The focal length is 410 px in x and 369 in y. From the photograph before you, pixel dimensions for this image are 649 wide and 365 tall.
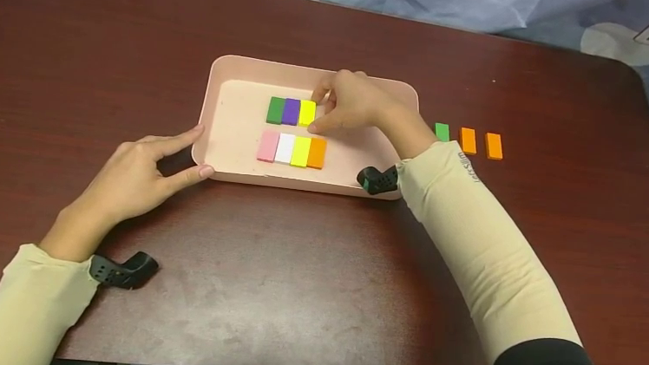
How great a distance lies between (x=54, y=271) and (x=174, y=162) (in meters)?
0.197

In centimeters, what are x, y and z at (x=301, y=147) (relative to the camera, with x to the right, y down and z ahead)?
(-2.9, -4.9, 52.2)

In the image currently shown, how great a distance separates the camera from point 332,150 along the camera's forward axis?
20.82 inches

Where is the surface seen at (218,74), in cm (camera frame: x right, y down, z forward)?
(-13.9, -15.8, 55.0)

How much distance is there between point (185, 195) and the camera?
473 mm

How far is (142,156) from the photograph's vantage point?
40.3cm

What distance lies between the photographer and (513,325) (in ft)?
1.005

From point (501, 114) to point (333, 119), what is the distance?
0.279m

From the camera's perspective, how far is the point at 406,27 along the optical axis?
724 mm

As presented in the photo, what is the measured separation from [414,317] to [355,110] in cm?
26.8

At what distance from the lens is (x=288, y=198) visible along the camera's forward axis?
0.497 m

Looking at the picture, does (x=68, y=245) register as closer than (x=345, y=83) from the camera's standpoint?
Yes

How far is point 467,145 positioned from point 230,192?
333 mm

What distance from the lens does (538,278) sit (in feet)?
1.063

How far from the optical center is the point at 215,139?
20.31 inches

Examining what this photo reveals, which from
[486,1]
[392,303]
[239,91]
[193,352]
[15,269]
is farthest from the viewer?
[486,1]

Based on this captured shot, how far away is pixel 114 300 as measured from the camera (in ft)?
1.339

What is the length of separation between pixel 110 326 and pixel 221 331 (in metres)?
0.107

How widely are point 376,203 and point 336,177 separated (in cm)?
6.4

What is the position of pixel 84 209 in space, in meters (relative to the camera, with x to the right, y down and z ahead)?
(-0.225, 0.028, 0.384)

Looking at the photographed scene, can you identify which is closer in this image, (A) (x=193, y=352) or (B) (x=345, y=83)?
(A) (x=193, y=352)

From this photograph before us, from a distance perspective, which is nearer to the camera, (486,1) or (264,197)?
(264,197)

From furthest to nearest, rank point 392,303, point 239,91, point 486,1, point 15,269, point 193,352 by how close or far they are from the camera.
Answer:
point 486,1 > point 239,91 > point 392,303 > point 193,352 > point 15,269
